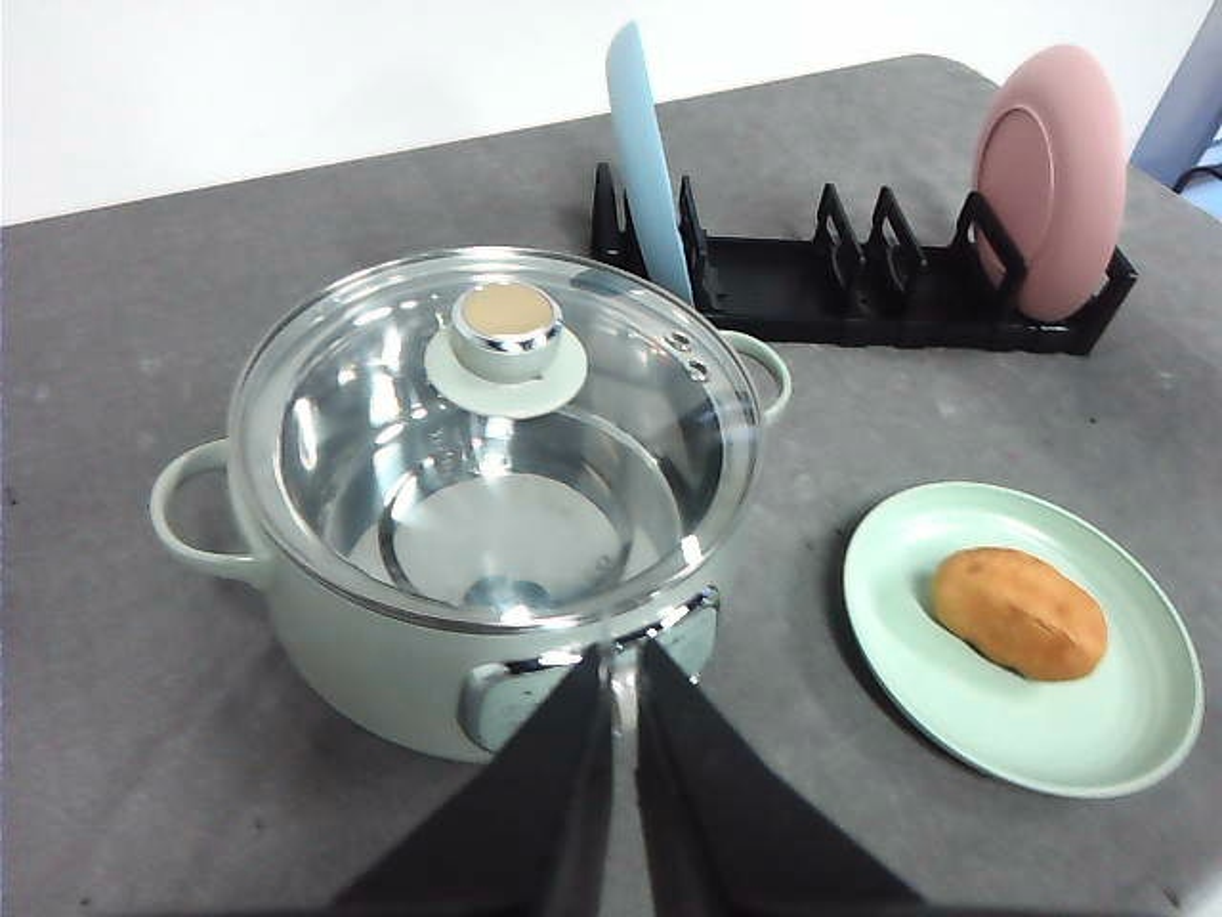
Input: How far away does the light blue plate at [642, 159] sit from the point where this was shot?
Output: 55.1 centimetres
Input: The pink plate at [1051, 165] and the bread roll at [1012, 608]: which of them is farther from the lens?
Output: the pink plate
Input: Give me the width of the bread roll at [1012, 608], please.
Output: 6.3 centimetres
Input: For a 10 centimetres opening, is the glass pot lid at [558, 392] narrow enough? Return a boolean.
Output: false
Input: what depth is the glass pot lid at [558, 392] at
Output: 37.1 centimetres
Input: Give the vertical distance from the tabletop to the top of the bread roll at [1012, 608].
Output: 5.4 centimetres
